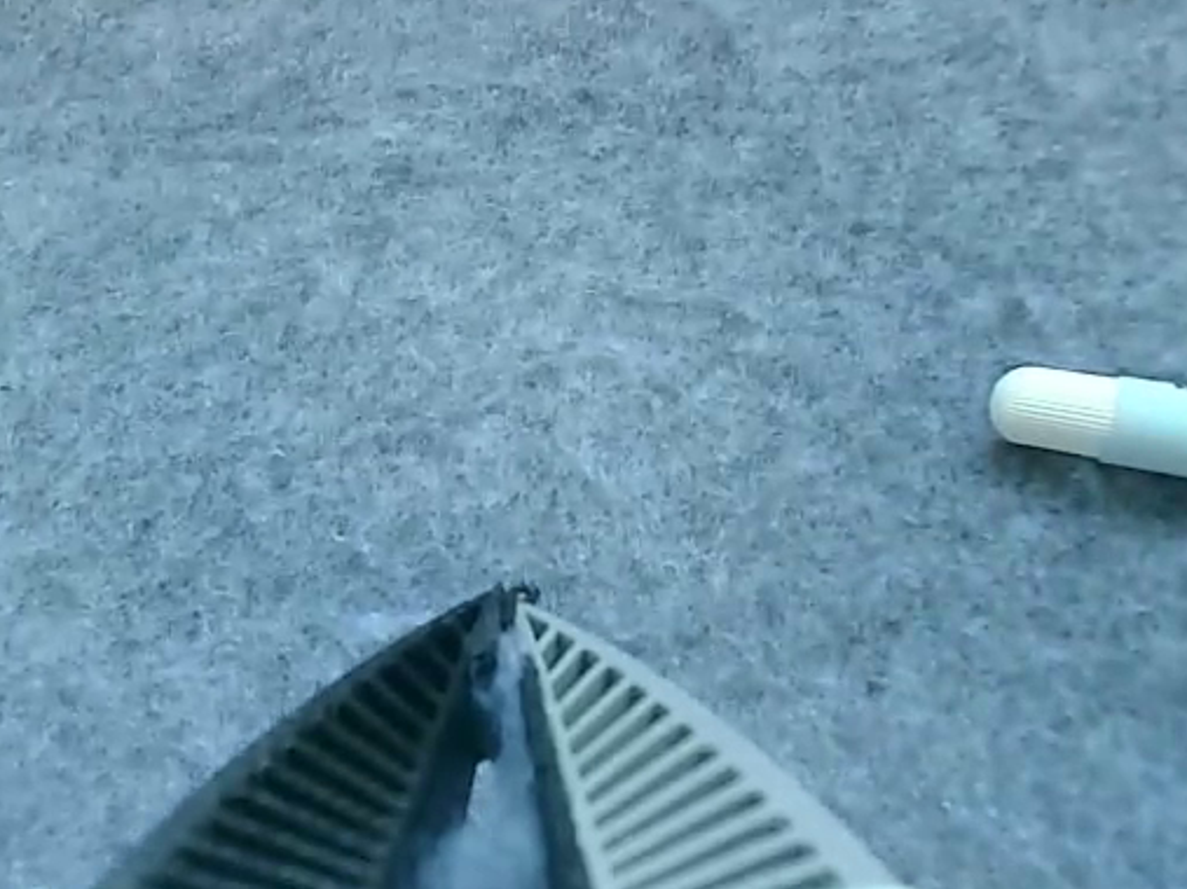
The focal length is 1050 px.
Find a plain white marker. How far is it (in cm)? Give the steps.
Position in the image: (1148, 426)
Endpoints: (1133, 470), (1148, 380)
Span in the image = sqrt((1148 - 1133)^2 + (470 - 380)^2) = 91 px
Real span ≈ 1.3 cm
Depth = focal length * real span / span in the image = 1050 * 1.3 / 91 = 15.0 cm
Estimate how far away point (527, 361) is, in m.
0.178
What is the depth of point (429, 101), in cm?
20.2
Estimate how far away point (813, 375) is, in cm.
16.7
